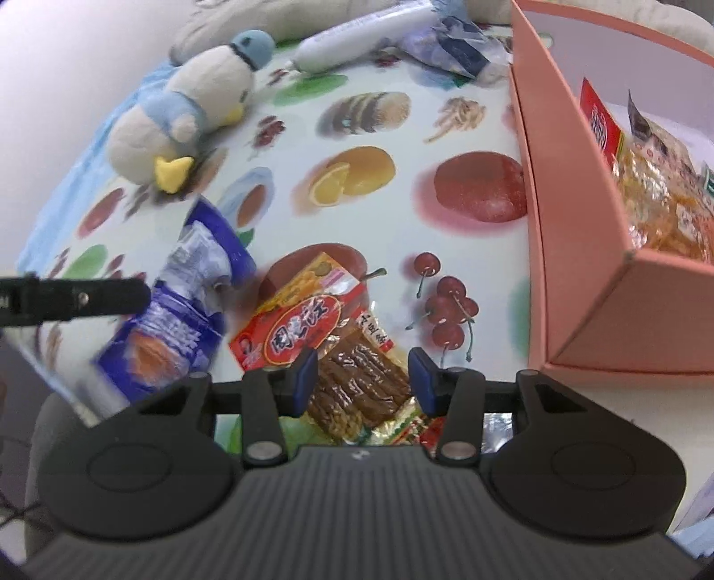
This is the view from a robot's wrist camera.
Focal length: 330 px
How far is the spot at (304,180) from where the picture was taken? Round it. 29 cm
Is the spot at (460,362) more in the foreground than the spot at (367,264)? yes
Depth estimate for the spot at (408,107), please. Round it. 33 cm
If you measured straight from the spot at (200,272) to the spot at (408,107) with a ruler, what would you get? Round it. 27 cm
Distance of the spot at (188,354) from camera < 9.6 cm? no
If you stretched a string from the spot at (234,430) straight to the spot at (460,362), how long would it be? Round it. 14 cm
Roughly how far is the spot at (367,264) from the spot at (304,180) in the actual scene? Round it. 12 cm
